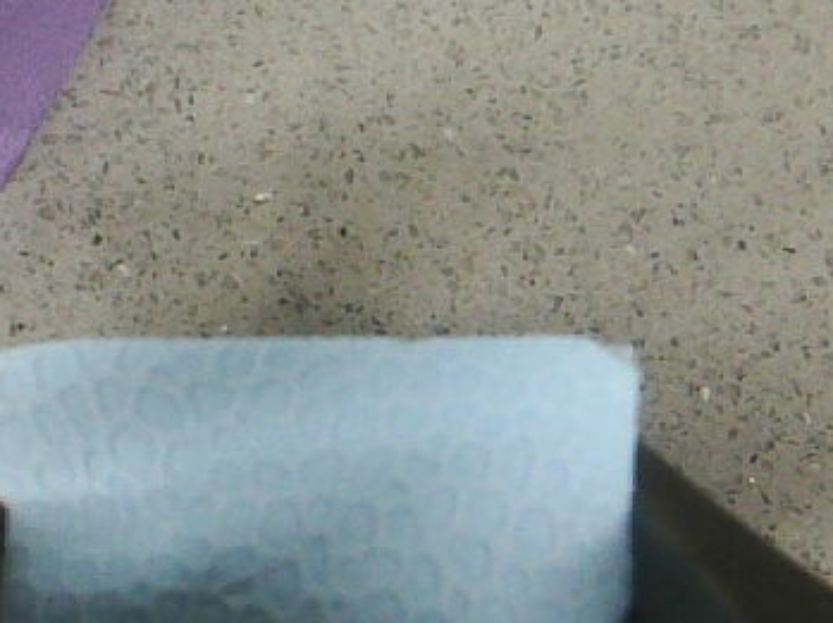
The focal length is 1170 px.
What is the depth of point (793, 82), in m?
0.289
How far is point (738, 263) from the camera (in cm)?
27.1
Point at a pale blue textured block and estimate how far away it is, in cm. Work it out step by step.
Pixel: (316, 578)
Endpoints: (1, 605), (628, 605)
Size in pixels = 628 - 1 = 627 px
Actual size: about 5.3 cm
Depth = focal length * actual size / size in pixels = 1170 * 5.3 / 627 = 9.9 cm
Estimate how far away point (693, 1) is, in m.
0.294
